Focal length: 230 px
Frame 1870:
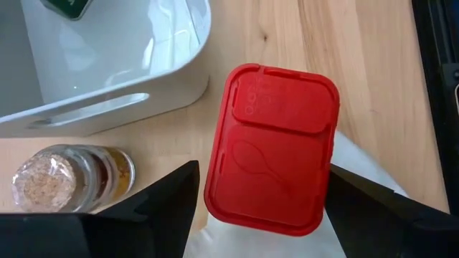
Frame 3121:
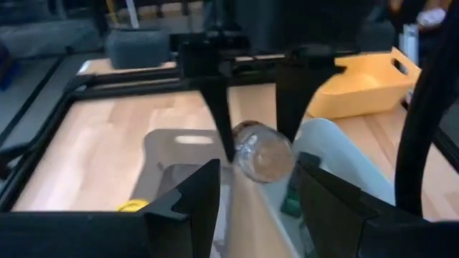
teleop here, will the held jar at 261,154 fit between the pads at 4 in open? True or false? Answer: true
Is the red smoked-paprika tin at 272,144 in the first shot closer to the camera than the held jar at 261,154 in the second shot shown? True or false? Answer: true
